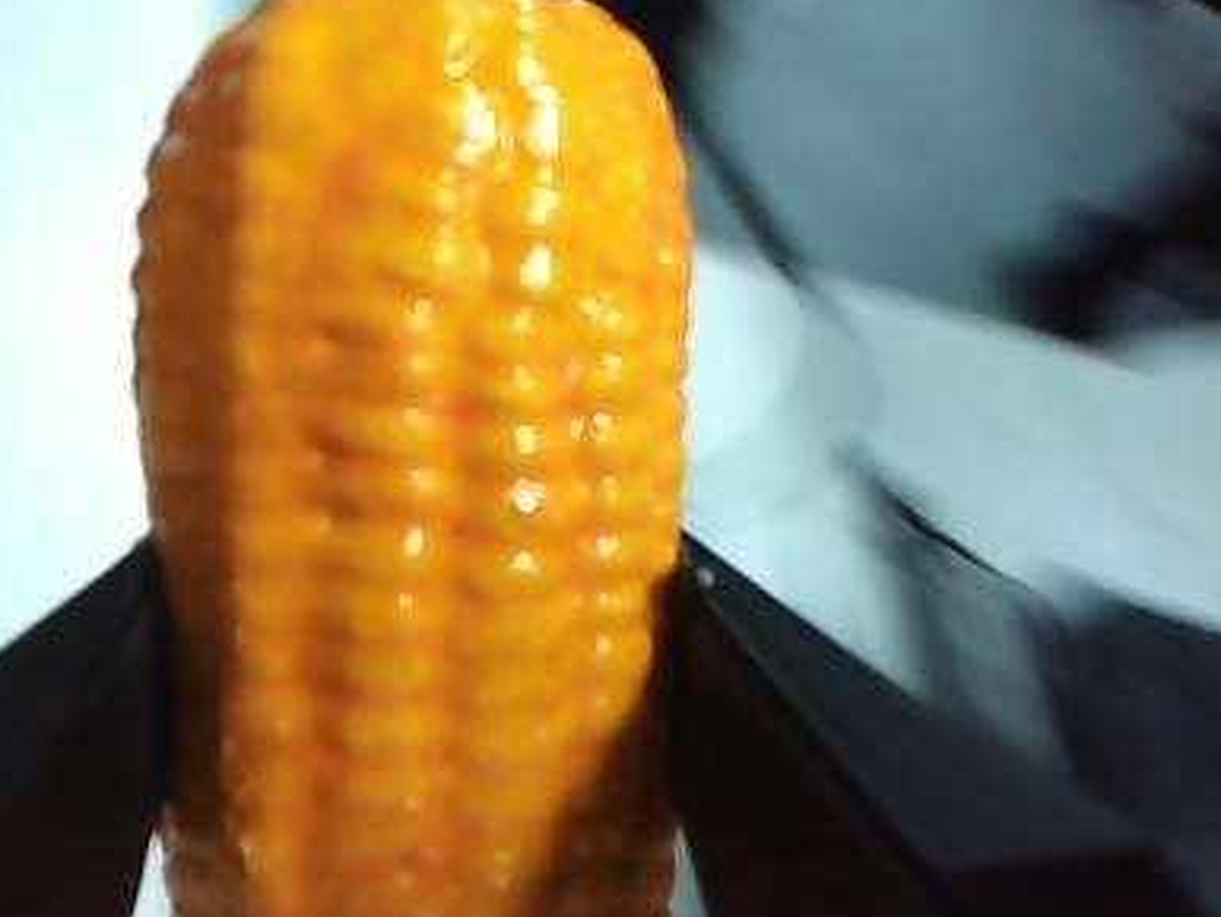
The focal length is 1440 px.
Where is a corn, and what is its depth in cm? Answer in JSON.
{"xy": [417, 477], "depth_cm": 10.4}
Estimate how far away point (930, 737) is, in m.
0.09
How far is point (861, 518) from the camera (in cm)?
55.9
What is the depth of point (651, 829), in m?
0.12
